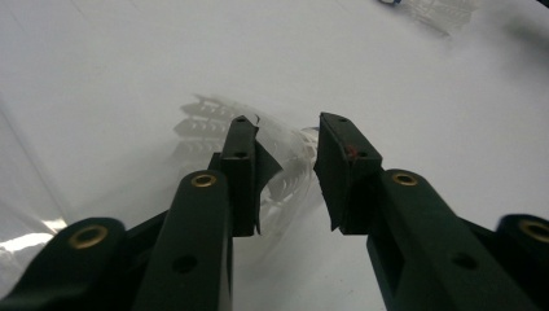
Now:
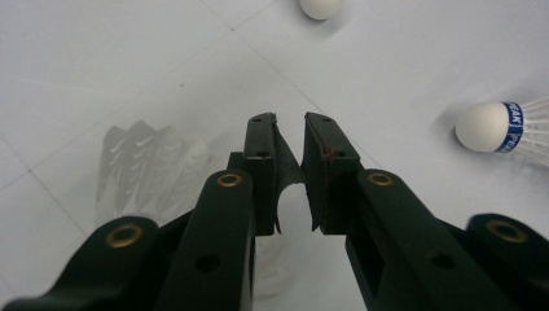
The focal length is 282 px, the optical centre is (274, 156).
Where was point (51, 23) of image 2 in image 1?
out of view
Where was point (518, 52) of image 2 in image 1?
out of view
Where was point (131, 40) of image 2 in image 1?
out of view
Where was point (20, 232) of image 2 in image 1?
out of view
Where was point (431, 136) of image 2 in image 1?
out of view
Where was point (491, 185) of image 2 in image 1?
[395, 22]
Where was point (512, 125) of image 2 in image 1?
out of view
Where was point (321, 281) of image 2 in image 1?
[290, 28]
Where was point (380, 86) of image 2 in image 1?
out of view
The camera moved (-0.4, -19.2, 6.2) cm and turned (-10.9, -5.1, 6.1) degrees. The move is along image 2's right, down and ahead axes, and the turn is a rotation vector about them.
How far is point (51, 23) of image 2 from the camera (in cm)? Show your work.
Match in image 1: out of view, so can't triangulate
Depth ≈ 14.8 cm
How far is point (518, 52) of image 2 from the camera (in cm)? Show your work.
Match in image 1: out of view, so can't triangulate
Depth ≈ 18.2 cm
